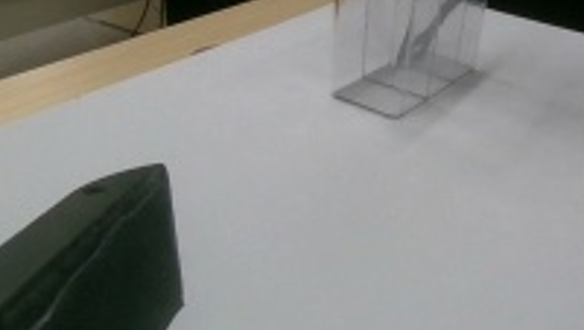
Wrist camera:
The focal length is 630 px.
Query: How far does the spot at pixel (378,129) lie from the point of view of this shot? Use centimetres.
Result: It's roughly 41.8 centimetres from the lens.
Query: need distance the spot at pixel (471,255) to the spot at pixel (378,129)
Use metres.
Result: Looks like 0.134 metres.
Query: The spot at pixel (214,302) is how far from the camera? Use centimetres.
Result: 28.3 centimetres.
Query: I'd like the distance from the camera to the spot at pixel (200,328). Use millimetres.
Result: The depth is 270 millimetres.
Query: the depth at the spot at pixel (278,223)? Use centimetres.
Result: The depth is 33.1 centimetres.
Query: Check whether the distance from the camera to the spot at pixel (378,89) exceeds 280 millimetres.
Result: yes
